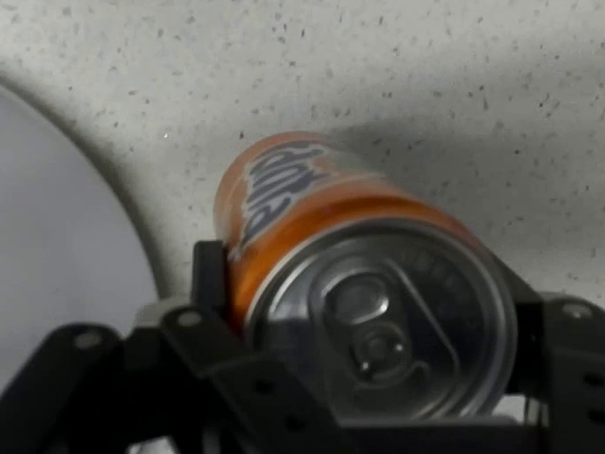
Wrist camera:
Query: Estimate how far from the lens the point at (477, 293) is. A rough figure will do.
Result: 14 cm
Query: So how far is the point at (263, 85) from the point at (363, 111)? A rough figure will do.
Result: 4 cm
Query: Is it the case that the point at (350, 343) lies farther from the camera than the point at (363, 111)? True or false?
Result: false
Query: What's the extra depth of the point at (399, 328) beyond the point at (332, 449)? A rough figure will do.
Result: 6 cm
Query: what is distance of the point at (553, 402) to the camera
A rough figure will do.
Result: 9 cm
